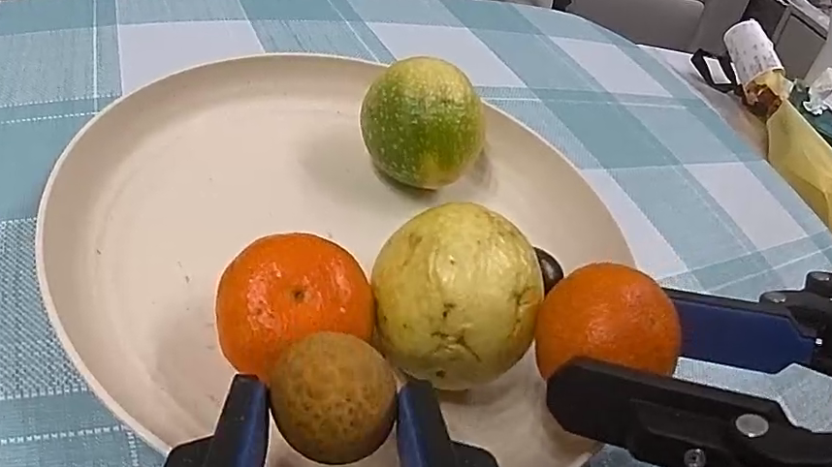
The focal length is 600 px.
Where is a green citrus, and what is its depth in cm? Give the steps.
Position in the image: (421, 116)
Endpoints: (422, 57), (422, 188)
Size in the image = 188 - 57 = 131 px
Physical size ~ 4.8 cm
Distance = focal length * physical size / size in the image = 600 * 4.8 / 131 = 22.0 cm
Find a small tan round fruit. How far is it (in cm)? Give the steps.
Position in the image: (329, 384)
Endpoints: (332, 332), (332, 464)
Size in the image = 464 - 332 = 132 px
Physical size ~ 2.8 cm
Distance = focal length * physical size / size in the image = 600 * 2.8 / 132 = 12.7 cm
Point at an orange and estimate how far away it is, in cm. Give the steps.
Position in the image: (286, 287)
Endpoints: (216, 325), (363, 271)
Size in the image = sqrt((363 - 216)**2 + (325 - 271)**2) = 157 px
Physical size ~ 3.9 cm
Distance = focal length * physical size / size in the image = 600 * 3.9 / 157 = 14.9 cm
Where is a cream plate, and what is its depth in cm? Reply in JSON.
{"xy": [215, 156], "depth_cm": 22.3}
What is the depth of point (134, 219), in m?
0.19
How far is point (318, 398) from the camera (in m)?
0.11
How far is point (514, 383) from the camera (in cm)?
17.6
